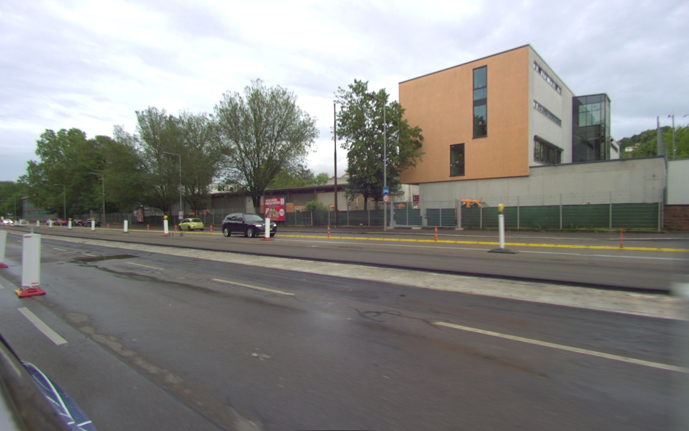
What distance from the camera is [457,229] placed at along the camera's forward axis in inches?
1071

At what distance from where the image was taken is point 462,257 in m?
10.7

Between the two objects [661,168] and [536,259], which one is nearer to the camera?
[536,259]

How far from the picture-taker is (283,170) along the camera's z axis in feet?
145

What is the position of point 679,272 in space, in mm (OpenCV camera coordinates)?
(7063, 1167, 7442)

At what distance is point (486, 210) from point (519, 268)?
17973 millimetres

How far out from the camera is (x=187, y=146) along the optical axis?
6184 centimetres

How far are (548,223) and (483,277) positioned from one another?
58.8ft

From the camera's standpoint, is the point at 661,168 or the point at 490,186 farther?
the point at 490,186

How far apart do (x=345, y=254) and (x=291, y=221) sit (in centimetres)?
2747

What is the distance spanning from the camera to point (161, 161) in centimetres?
5513

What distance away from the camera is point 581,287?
6.94 m

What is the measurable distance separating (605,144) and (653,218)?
902 inches

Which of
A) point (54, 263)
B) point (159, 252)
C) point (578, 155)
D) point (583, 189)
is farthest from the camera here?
point (578, 155)

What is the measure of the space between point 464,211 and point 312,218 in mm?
16239

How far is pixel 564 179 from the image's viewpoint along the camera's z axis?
26.8 meters

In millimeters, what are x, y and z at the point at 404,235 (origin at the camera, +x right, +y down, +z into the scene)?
(4947, 1550, 26878)

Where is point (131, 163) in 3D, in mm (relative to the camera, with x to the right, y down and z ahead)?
(-32307, -7719, 55659)

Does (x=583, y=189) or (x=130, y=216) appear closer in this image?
(x=583, y=189)

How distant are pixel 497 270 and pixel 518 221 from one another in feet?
58.4

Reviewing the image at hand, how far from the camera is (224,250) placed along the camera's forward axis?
54.7 feet

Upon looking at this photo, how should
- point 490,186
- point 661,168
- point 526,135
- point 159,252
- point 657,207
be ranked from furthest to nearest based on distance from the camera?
point 490,186 → point 526,135 → point 661,168 → point 657,207 → point 159,252

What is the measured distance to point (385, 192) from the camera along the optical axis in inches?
1137
